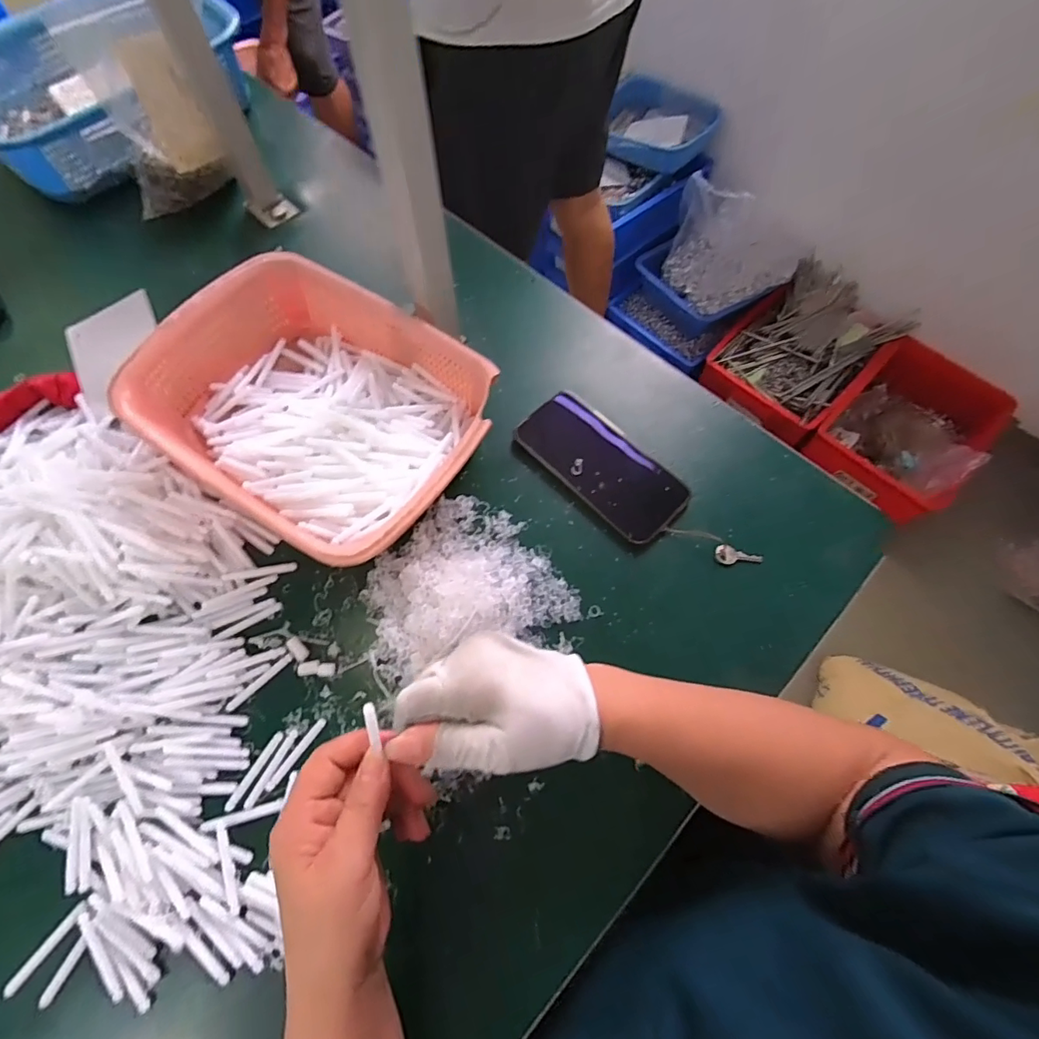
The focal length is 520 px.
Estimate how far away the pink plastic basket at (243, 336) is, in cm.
46.2
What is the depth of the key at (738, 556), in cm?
44.3
